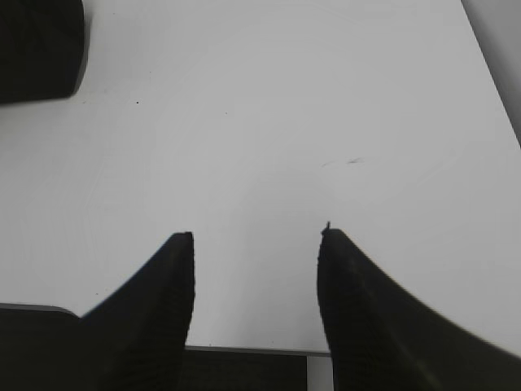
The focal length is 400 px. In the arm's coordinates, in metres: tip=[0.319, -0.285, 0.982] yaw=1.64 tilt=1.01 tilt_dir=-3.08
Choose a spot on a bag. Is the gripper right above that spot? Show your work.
Bag: at (41, 49)
Spot straight below the gripper: (251, 352)
Error right in the picture ~ -0.155 m
Error up in the picture ~ 0.202 m
Picture right, in the arm's axes = (cos(yaw), sin(yaw)) = (cos(1.64), sin(1.64)) = (-0.069, 0.998)
Picture up, in the arm's axes = (-sin(yaw), cos(yaw)) = (-0.998, -0.069)
Move = error right * picture right + error up * picture up = -0.155 * (-0.069, 0.998) + 0.202 * (-0.998, -0.069) = (-0.191, -0.169) m
Target = tip + move = (0.319, -0.285) + (-0.191, -0.169) = (0.128, -0.454) m
Distance to move = sqrt((-0.191)**2 + (-0.169)**2) = 0.255 m
Lined up (within 0.02 m)? 0.255 >= 0.02, so no
